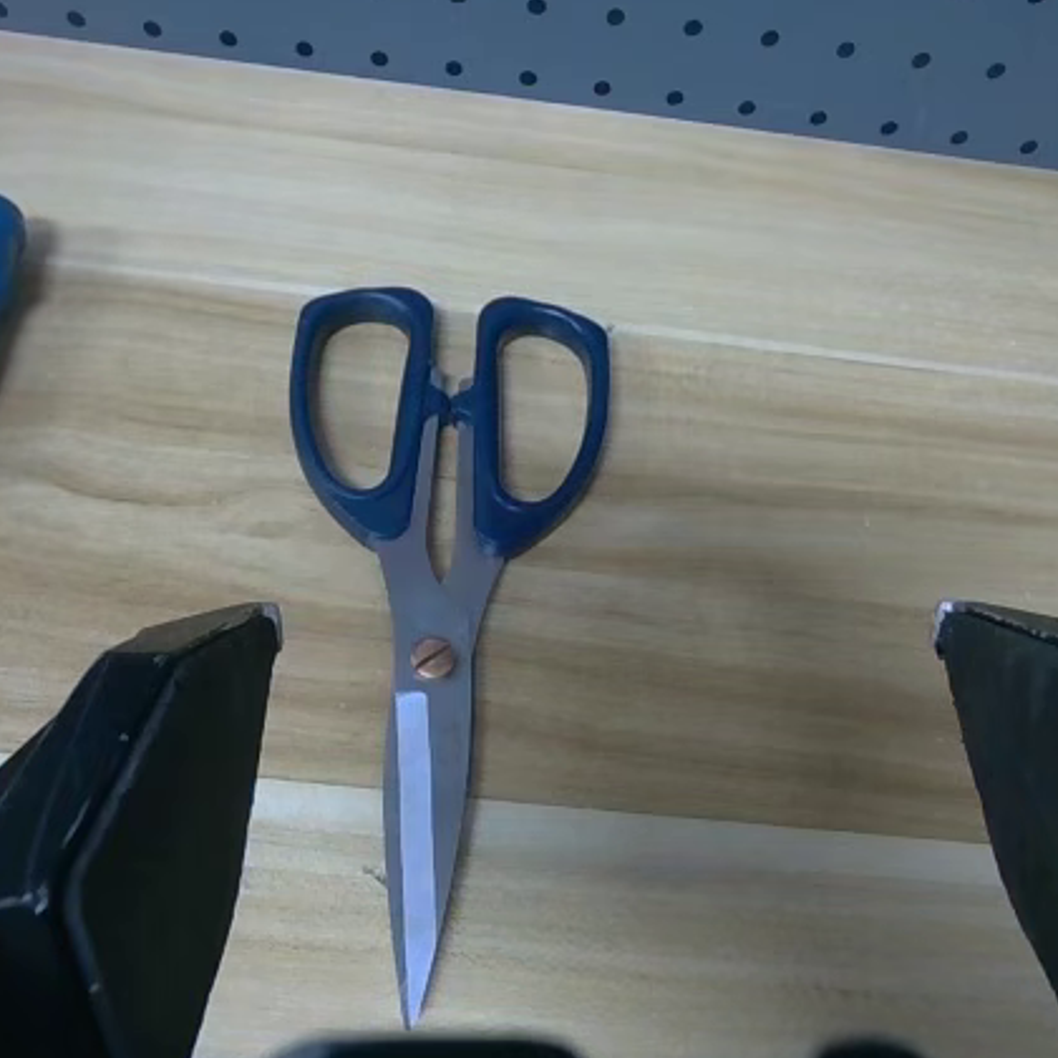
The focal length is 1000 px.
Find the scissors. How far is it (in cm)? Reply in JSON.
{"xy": [384, 515], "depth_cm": 23.7}
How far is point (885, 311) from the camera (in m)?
0.291
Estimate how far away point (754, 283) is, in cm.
29.2
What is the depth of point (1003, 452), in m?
0.270
